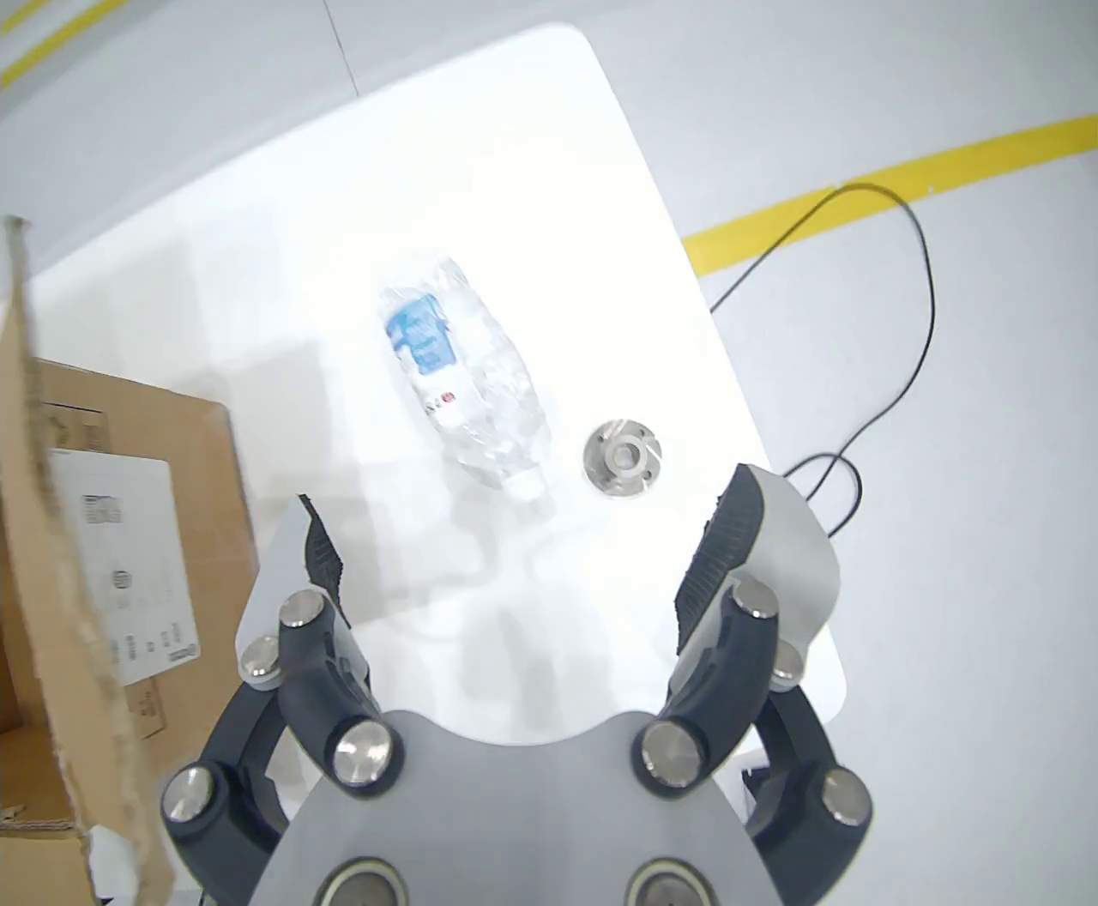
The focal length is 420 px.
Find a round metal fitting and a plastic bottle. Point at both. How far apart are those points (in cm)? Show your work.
Round metal fitting: at (622, 456), depth: about 30.9 cm
Plastic bottle: at (462, 384), depth: about 27.5 cm
Offset in the image plane: about 12.2 cm
Depth offset = 30.9 - 27.5 = 3.4 cm
Total distance = sqrt(offset in the image plane^2 + depth offset^2) = sqrt(12.2^2 + 3.4^2) = 12.7 cm
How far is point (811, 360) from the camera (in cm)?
84.0
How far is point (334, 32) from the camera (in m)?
1.03
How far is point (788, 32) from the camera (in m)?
0.90
